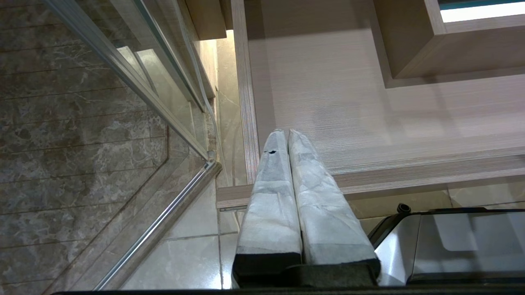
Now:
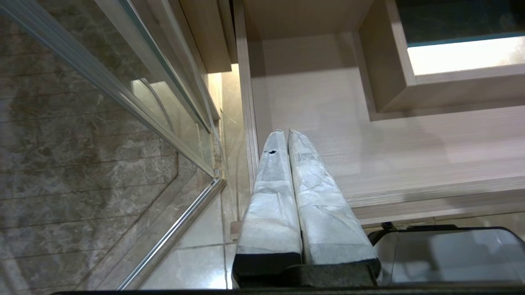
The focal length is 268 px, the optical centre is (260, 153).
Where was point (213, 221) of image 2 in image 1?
[207, 208]
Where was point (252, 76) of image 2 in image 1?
[250, 41]
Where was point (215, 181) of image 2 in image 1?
[209, 164]
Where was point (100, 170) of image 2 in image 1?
[83, 153]
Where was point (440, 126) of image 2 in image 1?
[467, 94]
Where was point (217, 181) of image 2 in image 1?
[212, 164]
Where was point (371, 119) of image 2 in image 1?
[386, 86]
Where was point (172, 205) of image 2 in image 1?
[162, 191]
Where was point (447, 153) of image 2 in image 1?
[476, 124]
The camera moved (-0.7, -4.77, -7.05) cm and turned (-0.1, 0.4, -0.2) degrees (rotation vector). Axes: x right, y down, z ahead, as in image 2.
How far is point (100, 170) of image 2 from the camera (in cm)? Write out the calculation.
Match in image 1: (83, 153)
Lens distortion: small
With the camera's turn undone = (83, 153) rotated by (0.1, -0.4, 0.2) degrees = (80, 152)
Disparity in x = 80 - 100 = -20 px
Pixels from centre = 80 - 260 = -180 px
Depth = (focal length * move right - pixels from centre * move ahead) / disparity = (268 * (-0.7) - (-180) * (-7.05)) / (-20) = (-187.6 - 1269) / (-20) = -1456.6 / (-20) = 72.8 cm
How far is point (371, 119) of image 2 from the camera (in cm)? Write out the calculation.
Match in image 1: (386, 86)
Lens distortion: small
With the camera's turn undone = (386, 86) rotated by (0.1, -0.4, 0.2) degrees = (384, 86)
Disparity in y = 86 - 119 = -33 px
Pixels from centre = 86 - 153 = -67 px
Depth = (focal length * move down - pixels from centre * move ahead) / disparity = (268 * (-4.77) - (-67) * (-7.05)) / (-33) = (-1278.36 - 472.35) / (-33) = -1750.71 / (-33) = 53.1 cm
